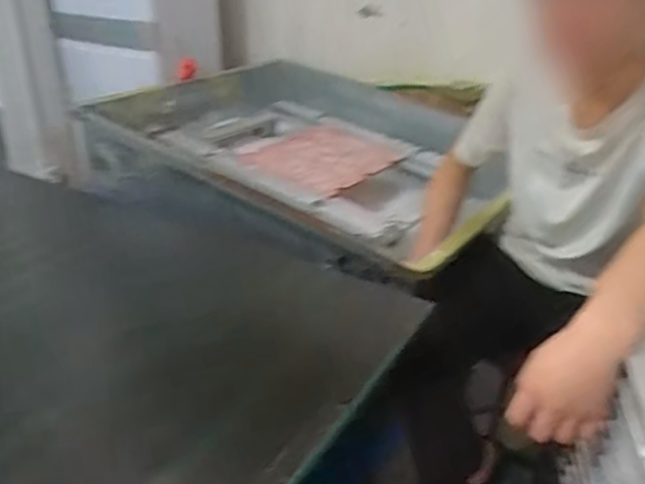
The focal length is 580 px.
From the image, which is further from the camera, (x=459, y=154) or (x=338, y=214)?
(x=338, y=214)

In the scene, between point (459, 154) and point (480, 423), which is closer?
point (459, 154)

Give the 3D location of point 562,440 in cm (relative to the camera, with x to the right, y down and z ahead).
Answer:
(25.3, 21.0, 61.3)

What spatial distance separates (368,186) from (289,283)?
1.845 feet

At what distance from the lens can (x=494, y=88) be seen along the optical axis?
104.2 centimetres

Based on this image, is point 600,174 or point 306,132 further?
point 306,132

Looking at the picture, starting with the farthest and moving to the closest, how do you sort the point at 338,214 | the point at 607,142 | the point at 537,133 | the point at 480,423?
the point at 480,423
the point at 338,214
the point at 537,133
the point at 607,142

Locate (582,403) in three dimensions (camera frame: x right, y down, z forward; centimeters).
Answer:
(26.3, 16.4, 58.7)

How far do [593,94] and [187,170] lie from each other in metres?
0.98

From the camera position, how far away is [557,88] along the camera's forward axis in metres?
0.91

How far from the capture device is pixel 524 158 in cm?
111.4

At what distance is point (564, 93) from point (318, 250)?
1.804 feet

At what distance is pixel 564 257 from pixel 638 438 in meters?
0.61

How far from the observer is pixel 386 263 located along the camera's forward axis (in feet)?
3.42

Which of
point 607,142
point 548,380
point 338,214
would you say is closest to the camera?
point 548,380

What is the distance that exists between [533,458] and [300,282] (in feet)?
2.59

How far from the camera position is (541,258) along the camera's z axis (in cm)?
112.5

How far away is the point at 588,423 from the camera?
23.76 inches

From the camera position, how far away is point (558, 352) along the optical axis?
1.957 feet

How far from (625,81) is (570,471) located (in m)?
0.55

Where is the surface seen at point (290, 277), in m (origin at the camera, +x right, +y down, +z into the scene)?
(-0.060, 0.066, 1.085)

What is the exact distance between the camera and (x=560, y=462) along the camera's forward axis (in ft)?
2.48

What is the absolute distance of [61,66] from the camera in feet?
8.02
